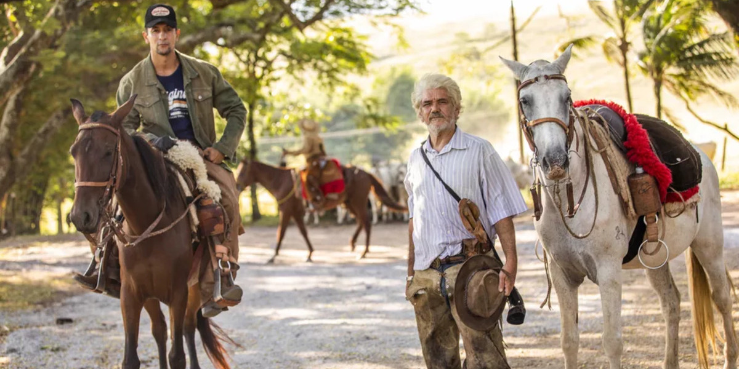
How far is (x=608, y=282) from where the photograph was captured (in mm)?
4855

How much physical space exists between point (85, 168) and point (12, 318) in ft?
20.8

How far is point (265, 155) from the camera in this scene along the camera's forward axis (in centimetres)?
6988

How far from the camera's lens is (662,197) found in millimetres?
5398

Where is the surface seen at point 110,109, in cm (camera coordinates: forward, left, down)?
(2528, 826, -239)

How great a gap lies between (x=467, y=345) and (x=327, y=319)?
567 cm

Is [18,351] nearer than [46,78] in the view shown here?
Yes

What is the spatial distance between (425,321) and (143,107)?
9.42 ft

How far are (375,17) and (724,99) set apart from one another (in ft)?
36.1

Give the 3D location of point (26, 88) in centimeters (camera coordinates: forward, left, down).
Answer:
(1433, 619, -173)

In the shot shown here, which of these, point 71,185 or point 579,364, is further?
point 71,185

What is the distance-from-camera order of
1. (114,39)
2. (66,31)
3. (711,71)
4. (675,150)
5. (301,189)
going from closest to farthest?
(675,150) < (66,31) < (301,189) < (114,39) < (711,71)

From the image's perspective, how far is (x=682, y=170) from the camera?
5.71 m

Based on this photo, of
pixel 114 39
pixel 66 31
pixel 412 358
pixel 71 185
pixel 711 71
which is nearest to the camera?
pixel 412 358

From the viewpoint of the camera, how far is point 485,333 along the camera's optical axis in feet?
13.1

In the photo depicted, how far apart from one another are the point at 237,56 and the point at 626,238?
21170mm

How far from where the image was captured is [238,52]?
1044 inches

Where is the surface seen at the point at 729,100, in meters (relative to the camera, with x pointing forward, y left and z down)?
(24.25, -11.01, -2.57)

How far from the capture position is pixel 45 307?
11367mm

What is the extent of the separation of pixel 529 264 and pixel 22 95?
9379 millimetres

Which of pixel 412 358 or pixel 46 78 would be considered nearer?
pixel 412 358

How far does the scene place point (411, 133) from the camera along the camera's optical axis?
238 feet

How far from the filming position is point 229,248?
588 cm
